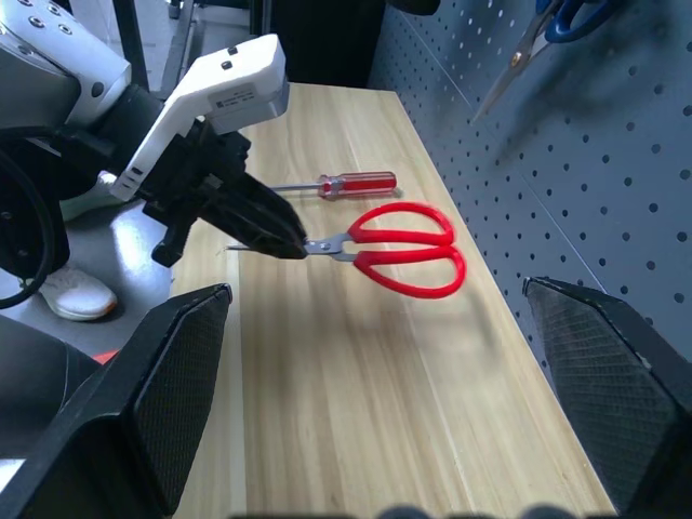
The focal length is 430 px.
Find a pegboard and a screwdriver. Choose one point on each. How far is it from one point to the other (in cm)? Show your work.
Pegboard: at (568, 183), depth ≈ 30.7 cm
Screwdriver: at (378, 183), depth ≈ 45.1 cm
Gap in the image plane ≈ 12.7 cm
Depth gap = 45.1 − 30.7 = 14.4 cm
Straight-line distance = √(gap in the image plane² + depth gap²) = √(12.7² + 14.4²) = 19.2 cm
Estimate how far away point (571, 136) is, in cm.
30.2
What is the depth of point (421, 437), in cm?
28.8
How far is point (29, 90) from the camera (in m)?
0.185
